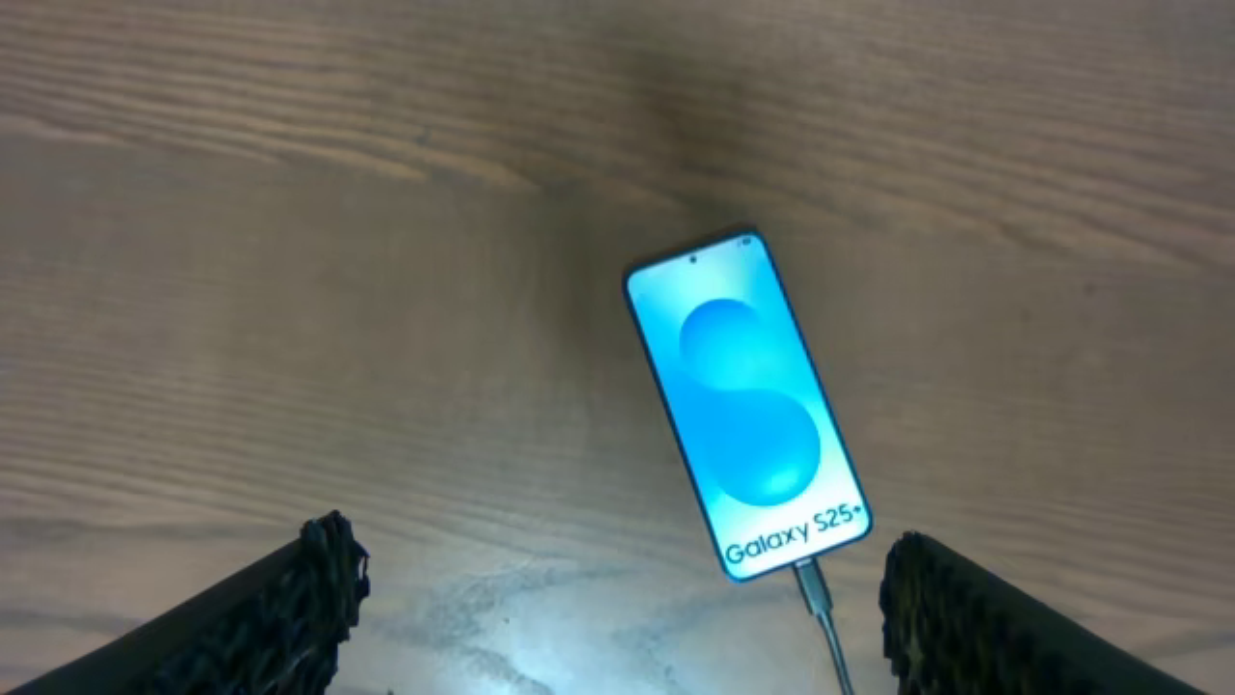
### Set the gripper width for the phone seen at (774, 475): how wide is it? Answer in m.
~0.073 m

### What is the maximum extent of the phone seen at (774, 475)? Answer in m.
~0.156 m

